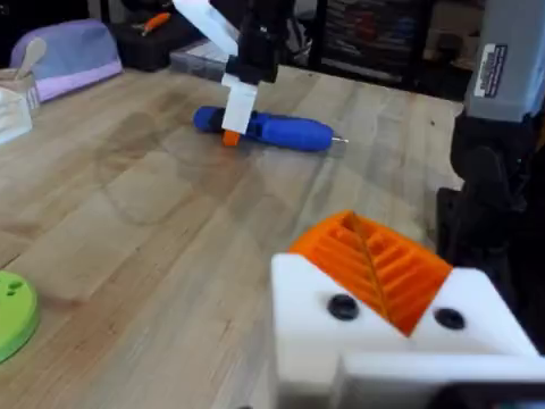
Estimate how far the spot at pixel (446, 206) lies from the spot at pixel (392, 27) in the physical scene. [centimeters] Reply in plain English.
Straight-line distance, the spot at pixel (392, 27) to the spot at pixel (446, 206): 133.2 cm.
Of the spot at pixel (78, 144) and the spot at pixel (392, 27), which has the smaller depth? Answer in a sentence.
Of the spot at pixel (392, 27) and the spot at pixel (78, 144), the one nearer the lens is the spot at pixel (78, 144).
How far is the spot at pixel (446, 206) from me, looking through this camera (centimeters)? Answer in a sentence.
Along the camera's viewing axis, the spot at pixel (446, 206) is 50.0 cm out.
